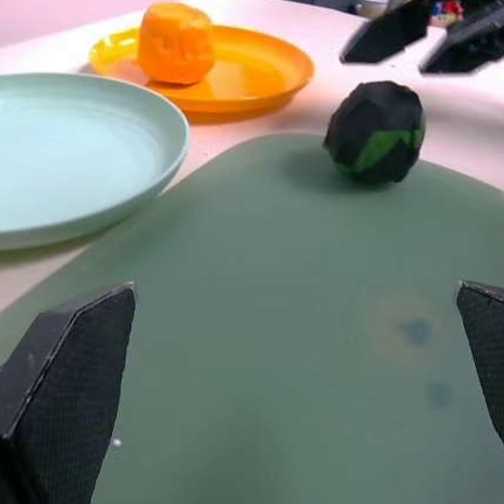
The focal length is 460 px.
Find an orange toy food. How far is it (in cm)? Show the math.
Pixel: (175, 41)
Edge pixels: (176, 2), (176, 83)
Size in pixels = 83 − 2 = 81 px
Actual size ≈ 6.1 cm
Depth = focal length × actual size / size in pixels = 460 × 6.1 / 81 = 34.6 cm
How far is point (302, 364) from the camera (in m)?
0.181
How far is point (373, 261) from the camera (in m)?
0.232
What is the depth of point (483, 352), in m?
0.092
